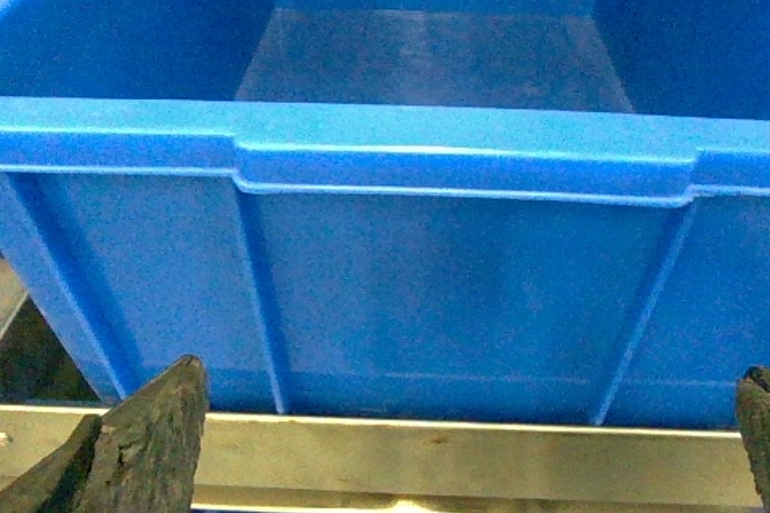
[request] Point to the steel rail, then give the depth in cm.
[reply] (454, 456), 26 centimeters
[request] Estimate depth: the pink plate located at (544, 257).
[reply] I don't see any pink plate in this image.
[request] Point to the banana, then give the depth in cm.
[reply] I don't see a banana.
